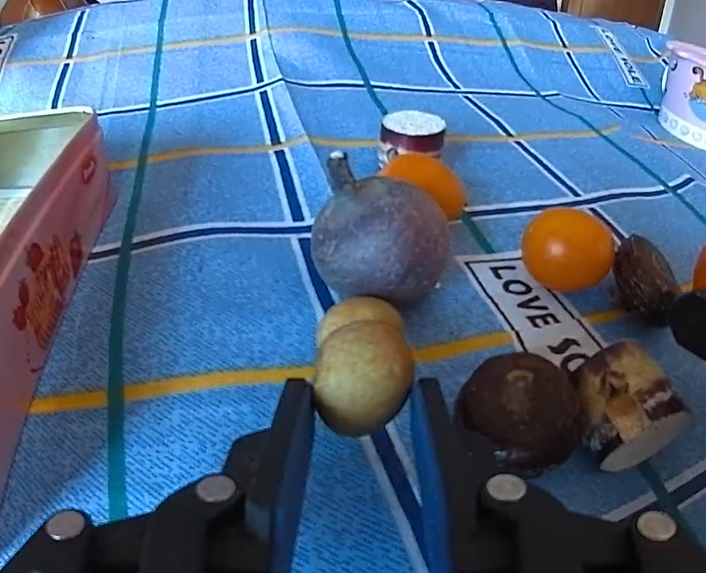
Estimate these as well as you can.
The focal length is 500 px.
The depth gap between the dark brown fruit @ <519, 407> and the farther big purple-grey fruit @ <381, 240> is 0.033 meters.
The z-distance from the camera to pixel <653, 456> is 0.136 meters.
In this image, the depth of the blue checked tablecloth @ <539, 94> is roughly 0.383 meters.
The estimated depth of the pink tub @ <705, 107> from the camera is 0.340 meters.
The segment joining the big purple-grey fruit @ <381, 240> and the small yellow-brown fruit @ <361, 378> has a length of 0.057 meters.
Of the small jar @ <414, 135> and the small yellow-brown fruit @ <361, 378>, the one sitting further away is the small jar.
